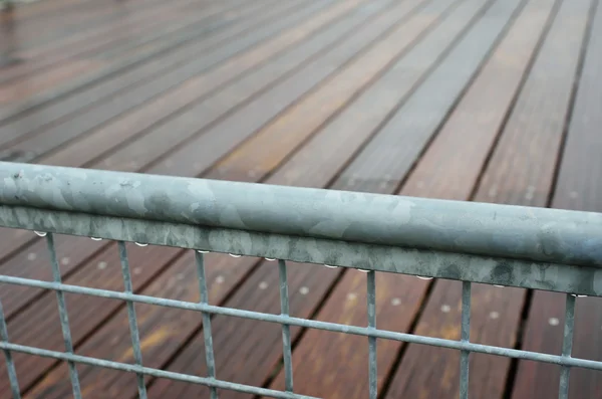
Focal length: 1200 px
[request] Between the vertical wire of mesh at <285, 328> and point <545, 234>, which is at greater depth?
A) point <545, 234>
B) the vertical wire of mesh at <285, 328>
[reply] B
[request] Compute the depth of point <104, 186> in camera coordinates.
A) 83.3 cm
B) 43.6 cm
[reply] A
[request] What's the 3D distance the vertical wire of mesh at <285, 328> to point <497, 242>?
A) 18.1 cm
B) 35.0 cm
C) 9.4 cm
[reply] A
